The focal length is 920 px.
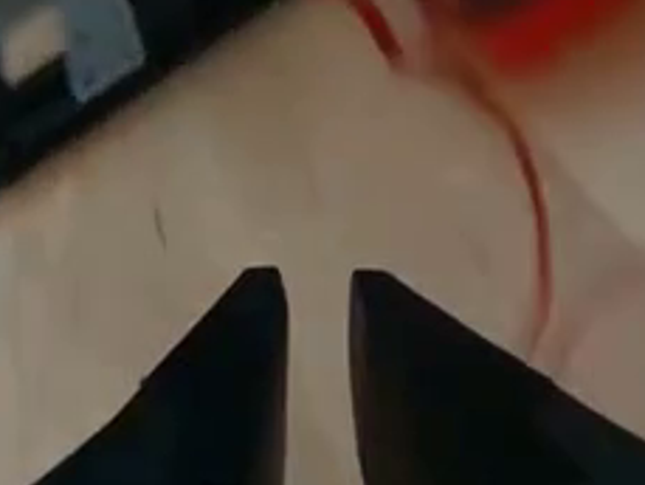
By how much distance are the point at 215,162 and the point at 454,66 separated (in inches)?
5.11

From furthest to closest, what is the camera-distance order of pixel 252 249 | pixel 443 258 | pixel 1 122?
pixel 252 249 > pixel 443 258 > pixel 1 122

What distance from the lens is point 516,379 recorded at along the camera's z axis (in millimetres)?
80

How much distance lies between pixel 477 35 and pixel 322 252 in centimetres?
11.2

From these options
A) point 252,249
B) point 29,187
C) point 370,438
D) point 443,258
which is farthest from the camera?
point 29,187

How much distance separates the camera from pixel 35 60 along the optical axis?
0.60m

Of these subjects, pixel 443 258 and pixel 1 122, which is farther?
pixel 443 258

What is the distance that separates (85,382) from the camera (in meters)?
0.42

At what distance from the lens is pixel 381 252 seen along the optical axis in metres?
0.38

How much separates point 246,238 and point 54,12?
0.31 m

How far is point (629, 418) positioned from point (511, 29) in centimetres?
16.8

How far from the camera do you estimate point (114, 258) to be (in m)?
0.46

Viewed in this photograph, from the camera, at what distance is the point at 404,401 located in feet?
0.28

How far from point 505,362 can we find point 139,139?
446mm

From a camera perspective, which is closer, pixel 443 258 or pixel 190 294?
pixel 443 258

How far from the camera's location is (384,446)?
92mm

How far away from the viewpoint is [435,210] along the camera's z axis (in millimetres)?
380

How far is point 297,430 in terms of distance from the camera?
1.153ft

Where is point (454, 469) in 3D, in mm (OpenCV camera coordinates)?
(10, 17, 73)

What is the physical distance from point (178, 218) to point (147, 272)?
32 mm

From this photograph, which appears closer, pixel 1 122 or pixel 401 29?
pixel 1 122

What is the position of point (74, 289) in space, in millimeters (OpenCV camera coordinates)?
(-127, 24, 460)

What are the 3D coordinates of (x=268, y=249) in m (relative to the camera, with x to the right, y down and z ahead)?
(-0.025, 0.003, 0.411)
